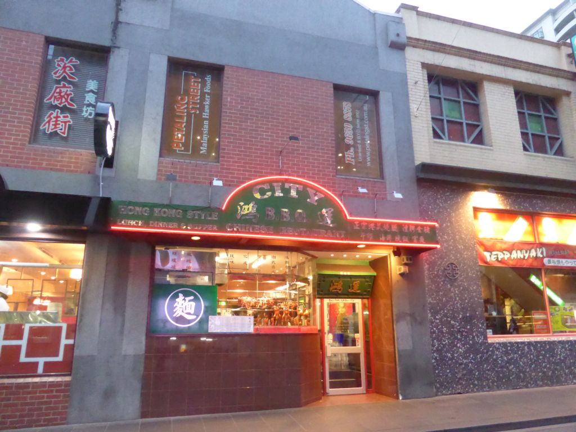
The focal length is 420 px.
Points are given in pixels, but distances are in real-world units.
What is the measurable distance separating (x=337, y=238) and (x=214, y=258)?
2.54m

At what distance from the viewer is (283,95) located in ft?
31.3

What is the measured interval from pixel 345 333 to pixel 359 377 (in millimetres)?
1023

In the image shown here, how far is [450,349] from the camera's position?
938cm

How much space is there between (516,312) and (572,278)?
7.25 ft

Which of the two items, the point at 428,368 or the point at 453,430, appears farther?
the point at 428,368

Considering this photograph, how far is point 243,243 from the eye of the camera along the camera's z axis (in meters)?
8.32

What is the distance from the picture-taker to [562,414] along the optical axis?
7410 mm

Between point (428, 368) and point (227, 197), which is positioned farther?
point (428, 368)

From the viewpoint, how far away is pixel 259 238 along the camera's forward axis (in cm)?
773

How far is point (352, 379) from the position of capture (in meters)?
9.77

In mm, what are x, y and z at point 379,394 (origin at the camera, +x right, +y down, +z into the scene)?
(2069, 4018, 9477)

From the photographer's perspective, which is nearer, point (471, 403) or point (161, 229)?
point (161, 229)

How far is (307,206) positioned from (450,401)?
4975mm

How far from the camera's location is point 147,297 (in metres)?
7.76

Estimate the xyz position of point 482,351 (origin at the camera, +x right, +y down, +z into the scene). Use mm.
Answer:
(4450, 3088, 9617)

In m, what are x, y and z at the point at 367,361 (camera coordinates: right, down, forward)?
(1.87, 3.45, 9.97)

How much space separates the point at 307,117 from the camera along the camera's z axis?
9.62m

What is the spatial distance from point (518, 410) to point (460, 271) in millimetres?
3154

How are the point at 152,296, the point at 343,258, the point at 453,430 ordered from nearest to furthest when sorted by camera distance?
the point at 453,430
the point at 152,296
the point at 343,258

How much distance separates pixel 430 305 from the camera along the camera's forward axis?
9484 mm

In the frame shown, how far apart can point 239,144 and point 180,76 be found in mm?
2062

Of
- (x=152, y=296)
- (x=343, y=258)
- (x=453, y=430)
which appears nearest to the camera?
(x=453, y=430)
